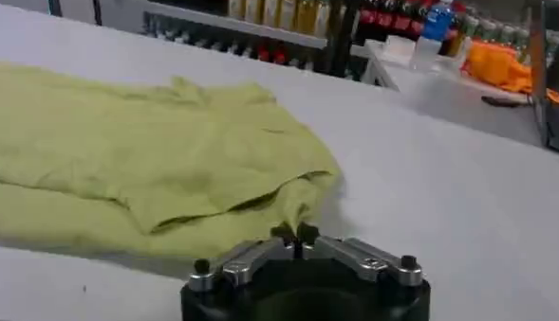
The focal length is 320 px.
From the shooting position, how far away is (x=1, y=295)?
0.19m

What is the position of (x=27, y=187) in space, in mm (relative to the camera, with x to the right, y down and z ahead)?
(-210, 23, 264)

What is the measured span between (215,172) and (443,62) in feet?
3.58

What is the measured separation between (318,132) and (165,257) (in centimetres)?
28.4

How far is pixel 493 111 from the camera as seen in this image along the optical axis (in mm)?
710

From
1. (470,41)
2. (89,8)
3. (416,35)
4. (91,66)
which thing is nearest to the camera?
(91,66)

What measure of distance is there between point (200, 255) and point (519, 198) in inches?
16.11

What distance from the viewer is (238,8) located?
130.4cm

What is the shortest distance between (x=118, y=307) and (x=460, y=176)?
16.53 inches

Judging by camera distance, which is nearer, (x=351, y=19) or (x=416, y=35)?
(x=351, y=19)

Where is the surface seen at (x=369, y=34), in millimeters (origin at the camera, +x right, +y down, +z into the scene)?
(384, -537, 1335)

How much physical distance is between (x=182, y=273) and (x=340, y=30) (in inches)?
46.67

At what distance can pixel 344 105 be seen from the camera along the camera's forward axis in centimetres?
55.8

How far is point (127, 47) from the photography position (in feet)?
1.97

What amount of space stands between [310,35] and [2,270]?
4.303 feet

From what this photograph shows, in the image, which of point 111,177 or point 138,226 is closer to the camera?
point 138,226

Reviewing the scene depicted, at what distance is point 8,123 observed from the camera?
32.7 cm

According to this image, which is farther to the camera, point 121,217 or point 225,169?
point 225,169

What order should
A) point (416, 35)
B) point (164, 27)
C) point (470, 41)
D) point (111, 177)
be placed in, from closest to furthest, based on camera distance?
1. point (111, 177)
2. point (470, 41)
3. point (416, 35)
4. point (164, 27)

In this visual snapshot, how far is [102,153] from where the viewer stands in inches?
12.07

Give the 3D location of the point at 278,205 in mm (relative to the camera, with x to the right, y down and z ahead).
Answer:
(-1, 40, 285)

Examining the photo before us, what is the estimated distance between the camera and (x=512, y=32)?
1305 mm

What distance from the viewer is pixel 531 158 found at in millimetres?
517
